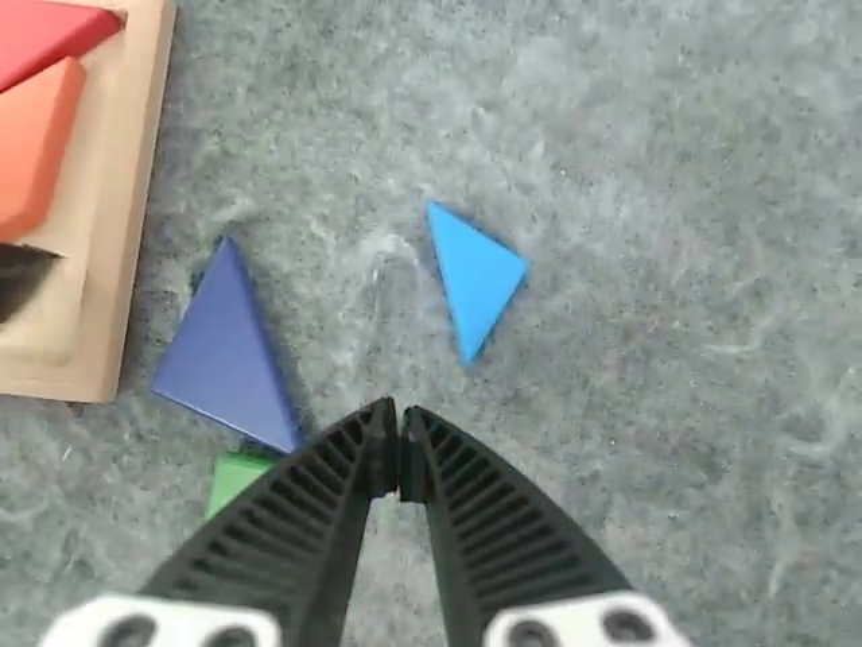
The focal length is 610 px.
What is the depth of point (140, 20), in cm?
17.5
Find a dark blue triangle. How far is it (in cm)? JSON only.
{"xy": [220, 370], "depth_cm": 16.9}
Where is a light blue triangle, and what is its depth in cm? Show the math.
Pixel: (482, 272)
Edge pixels: (444, 284), (527, 265)
Apparent size = sqrt((527 - 444)^2 + (284 - 265)^2) = 85 px
Actual size: about 2.5 cm
Distance from the camera = focal length * actual size / apparent size = 610 * 2.5 / 85 = 17.9 cm
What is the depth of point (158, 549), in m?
0.174
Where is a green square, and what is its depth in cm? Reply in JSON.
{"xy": [237, 471], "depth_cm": 16.7}
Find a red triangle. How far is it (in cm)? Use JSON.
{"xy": [41, 33], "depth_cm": 17.2}
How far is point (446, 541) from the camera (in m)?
0.093
